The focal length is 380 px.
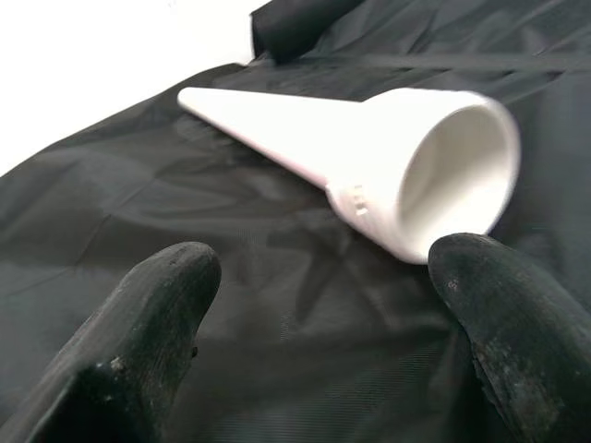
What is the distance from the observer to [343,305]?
127 mm

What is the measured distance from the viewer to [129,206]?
20.9 centimetres

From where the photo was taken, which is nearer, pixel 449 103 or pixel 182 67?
pixel 449 103

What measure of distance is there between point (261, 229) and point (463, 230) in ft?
0.28

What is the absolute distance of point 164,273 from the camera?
0.08 meters

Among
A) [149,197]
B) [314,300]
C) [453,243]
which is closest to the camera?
[453,243]

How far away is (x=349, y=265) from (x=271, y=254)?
0.110 ft

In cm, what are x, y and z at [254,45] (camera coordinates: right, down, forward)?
(-4.4, -18.2, 39.7)

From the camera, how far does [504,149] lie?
4.41 inches

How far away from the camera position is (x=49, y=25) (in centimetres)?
38.0

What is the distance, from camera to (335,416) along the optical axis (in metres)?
0.10

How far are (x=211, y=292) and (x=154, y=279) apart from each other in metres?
0.02

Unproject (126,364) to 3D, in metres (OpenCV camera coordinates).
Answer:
(-0.027, 0.023, 0.059)

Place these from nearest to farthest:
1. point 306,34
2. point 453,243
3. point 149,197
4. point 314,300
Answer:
point 453,243 < point 314,300 < point 149,197 < point 306,34

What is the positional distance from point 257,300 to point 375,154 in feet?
0.22

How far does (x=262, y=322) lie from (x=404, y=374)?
49 millimetres

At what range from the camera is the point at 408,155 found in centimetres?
10.0

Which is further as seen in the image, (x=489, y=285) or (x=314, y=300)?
(x=314, y=300)

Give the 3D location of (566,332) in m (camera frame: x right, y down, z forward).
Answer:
(0.044, 0.019, 0.061)

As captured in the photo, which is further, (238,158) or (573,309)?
(238,158)

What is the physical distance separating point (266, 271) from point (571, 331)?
0.10 meters

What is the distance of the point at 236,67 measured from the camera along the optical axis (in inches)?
17.85

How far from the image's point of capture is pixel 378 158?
107 millimetres
